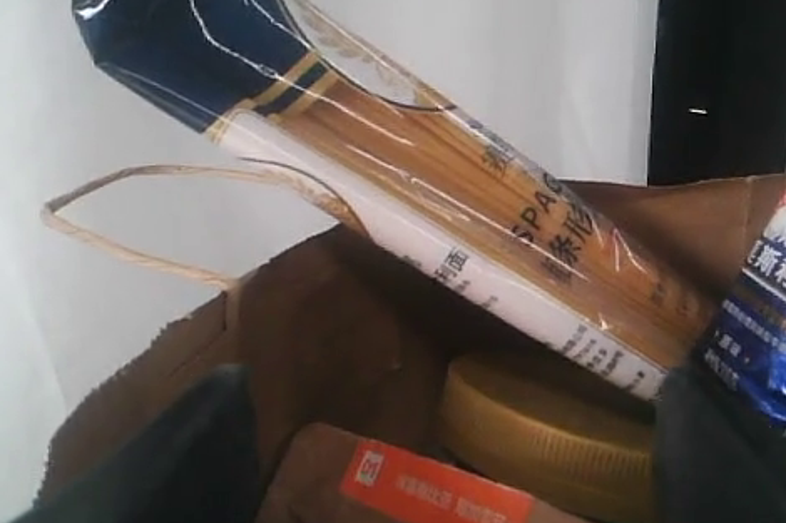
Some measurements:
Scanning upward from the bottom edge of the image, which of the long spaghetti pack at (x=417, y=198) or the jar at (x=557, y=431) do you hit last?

the long spaghetti pack

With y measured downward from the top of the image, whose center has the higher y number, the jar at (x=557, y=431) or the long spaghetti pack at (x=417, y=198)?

the jar

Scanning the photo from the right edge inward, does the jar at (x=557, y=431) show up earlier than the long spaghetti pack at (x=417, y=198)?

yes

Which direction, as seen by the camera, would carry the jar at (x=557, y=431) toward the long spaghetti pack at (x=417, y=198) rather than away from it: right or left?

left

